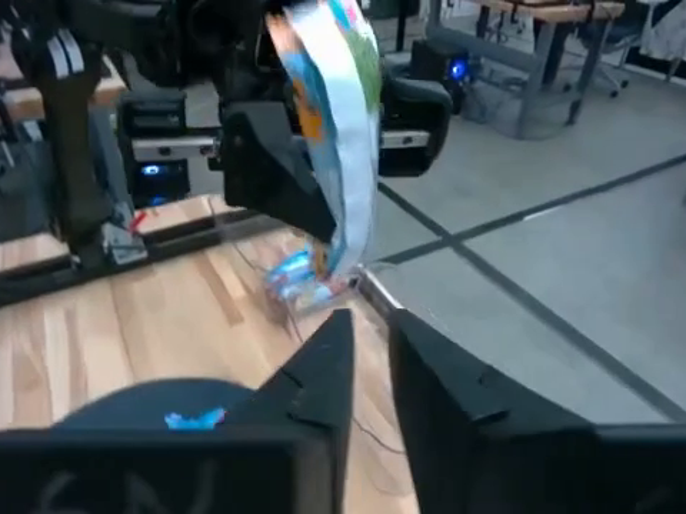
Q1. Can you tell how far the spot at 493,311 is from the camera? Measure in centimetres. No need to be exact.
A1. The spot at 493,311 appears at a camera distance of 194 centimetres.

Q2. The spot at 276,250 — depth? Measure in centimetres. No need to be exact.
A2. The estimated depth of the spot at 276,250 from the camera is 84 centimetres.

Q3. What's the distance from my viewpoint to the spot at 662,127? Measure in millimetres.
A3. Seen from the camera, the spot at 662,127 lies at a depth of 3544 millimetres.

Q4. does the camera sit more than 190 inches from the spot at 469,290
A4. No.

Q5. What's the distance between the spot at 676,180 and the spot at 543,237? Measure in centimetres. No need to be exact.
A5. The straight-line distance between the spot at 676,180 and the spot at 543,237 is 123 centimetres.

